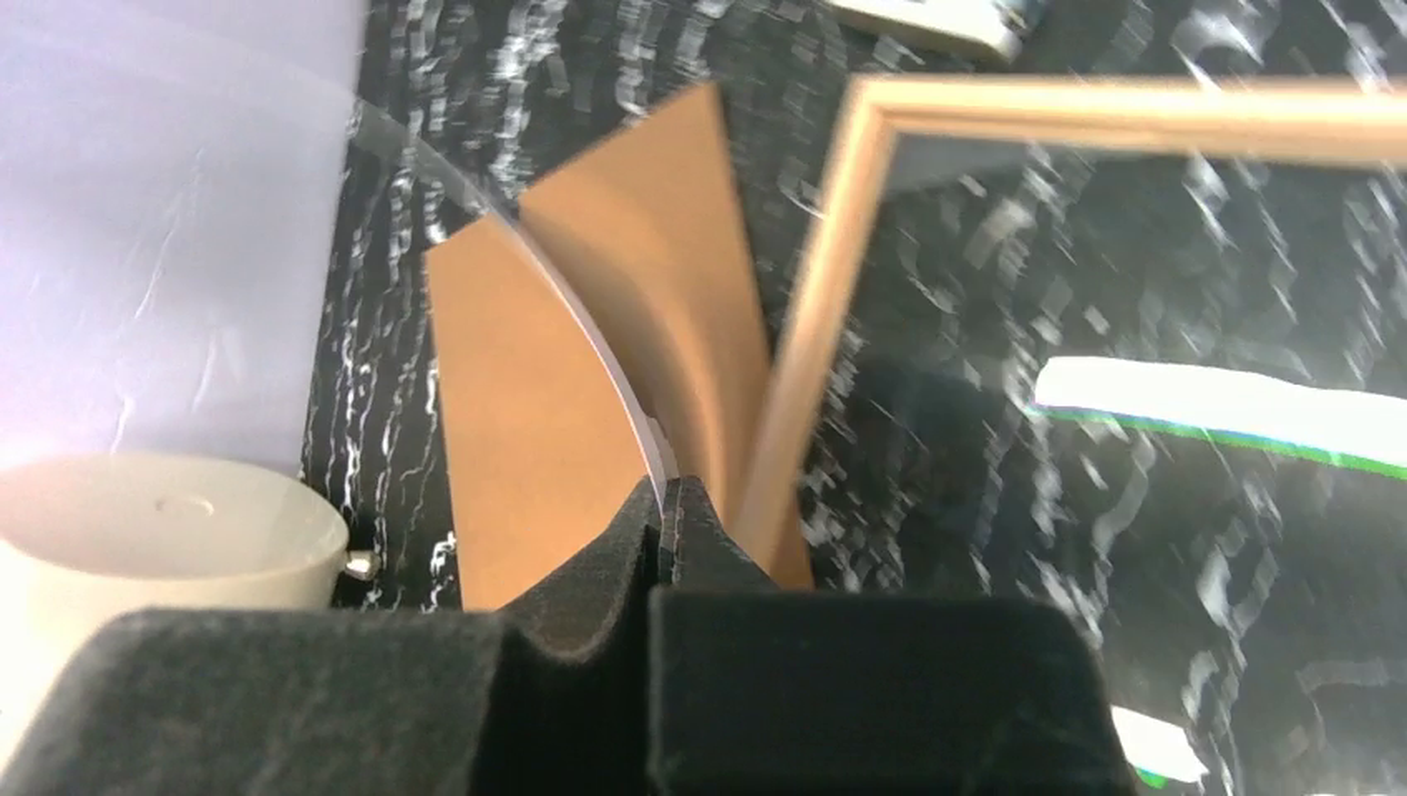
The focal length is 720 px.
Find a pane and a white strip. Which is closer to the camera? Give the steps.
Pane: at (1165, 490), depth ~ 30.4 cm
White strip: at (1341, 422), depth ~ 27.3 cm
Comparison: 27.3 < 30.4
Closer to the camera: white strip
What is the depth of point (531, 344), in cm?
53.2
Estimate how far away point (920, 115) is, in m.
0.363
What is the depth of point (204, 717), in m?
0.030
